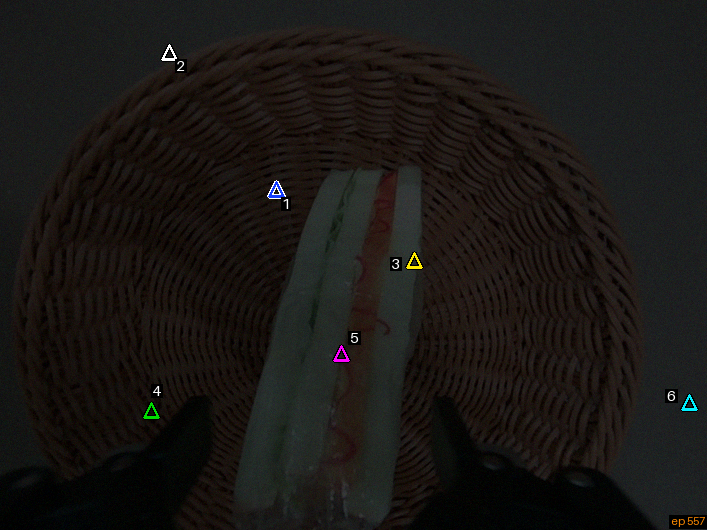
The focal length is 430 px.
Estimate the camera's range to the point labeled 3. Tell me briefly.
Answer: 0.171 m, roughly.
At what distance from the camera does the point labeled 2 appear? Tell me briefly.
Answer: I'd estimate 0.232 m.
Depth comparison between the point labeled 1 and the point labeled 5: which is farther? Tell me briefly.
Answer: Farther: the point labeled 1
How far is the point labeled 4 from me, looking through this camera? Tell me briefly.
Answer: It's 0.244 m away.
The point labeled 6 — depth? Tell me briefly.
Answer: Its depth is about 0.254 m.
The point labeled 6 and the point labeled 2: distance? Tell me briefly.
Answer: Looks like 0.360 m.
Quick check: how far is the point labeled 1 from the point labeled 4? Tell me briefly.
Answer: Estimated: 0.145 m.
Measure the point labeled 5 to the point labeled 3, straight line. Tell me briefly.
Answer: Straight line: 0.050 m.
